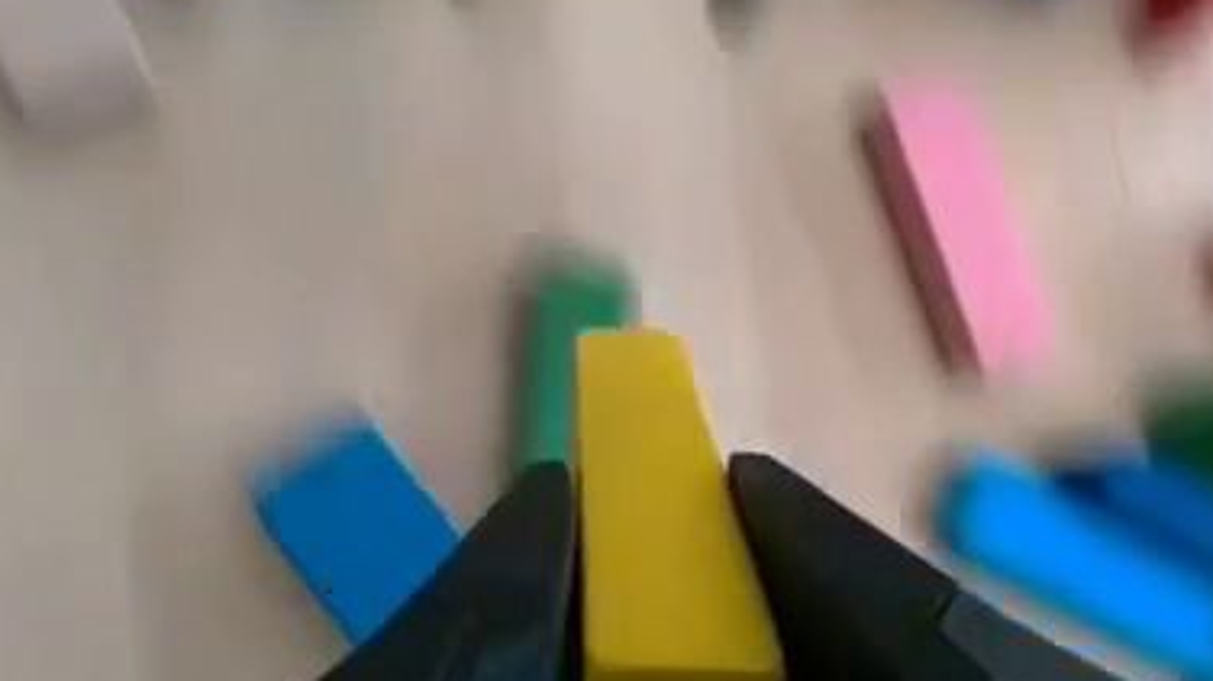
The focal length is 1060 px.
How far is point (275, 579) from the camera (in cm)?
22.6
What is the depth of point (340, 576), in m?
0.210
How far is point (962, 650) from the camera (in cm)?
6.6
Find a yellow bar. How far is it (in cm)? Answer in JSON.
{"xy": [659, 614], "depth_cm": 8.0}
